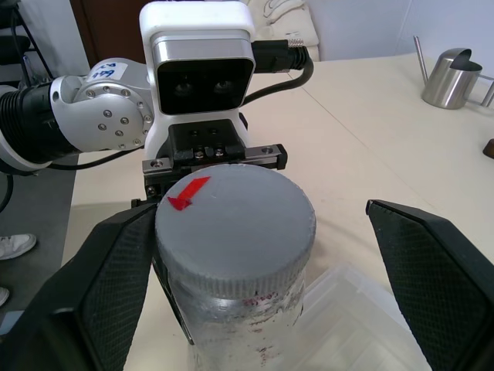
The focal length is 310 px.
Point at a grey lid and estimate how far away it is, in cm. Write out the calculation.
Pixel: (241, 241)
Edge pixels: (157, 231), (315, 231)
Apparent span = 315 - 157 = 158 px
True span ~ 4.2 cm
Distance from the camera = focal length * true span / apparent span = 310 * 4.2 / 158 = 8.2 cm
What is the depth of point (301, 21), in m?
1.180
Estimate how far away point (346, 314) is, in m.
0.253
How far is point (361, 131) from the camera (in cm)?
48.7
